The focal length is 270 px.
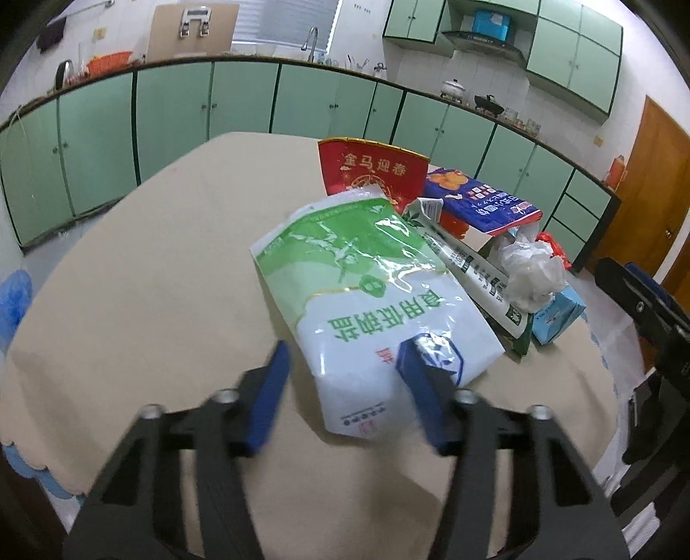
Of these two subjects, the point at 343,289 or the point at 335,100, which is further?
the point at 335,100

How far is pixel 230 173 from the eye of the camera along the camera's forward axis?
0.294 m

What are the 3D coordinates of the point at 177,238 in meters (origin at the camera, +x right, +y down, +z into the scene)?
(-0.141, -0.037, 0.186)

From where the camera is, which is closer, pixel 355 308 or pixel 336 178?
pixel 355 308

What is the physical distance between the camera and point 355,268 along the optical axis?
0.144 metres

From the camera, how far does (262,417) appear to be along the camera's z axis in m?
0.074

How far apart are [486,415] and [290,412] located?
0.088 meters

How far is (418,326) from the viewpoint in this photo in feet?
0.416

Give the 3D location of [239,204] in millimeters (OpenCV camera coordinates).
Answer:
(-107, -78, 241)

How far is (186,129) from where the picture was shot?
3.474 ft

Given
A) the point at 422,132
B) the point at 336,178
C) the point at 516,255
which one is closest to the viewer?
the point at 516,255

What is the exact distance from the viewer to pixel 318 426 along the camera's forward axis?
0.367 ft

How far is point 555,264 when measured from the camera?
153 mm

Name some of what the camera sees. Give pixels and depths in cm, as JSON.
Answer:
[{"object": "beige table", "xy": [151, 280], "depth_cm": 14.9}, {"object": "green-and-white salt bag", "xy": [345, 276], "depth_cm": 14.0}]

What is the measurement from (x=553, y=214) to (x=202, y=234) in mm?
2251

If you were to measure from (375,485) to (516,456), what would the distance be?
0.066 meters

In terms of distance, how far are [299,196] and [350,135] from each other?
6.631 feet

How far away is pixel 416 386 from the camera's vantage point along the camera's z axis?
9.3 cm
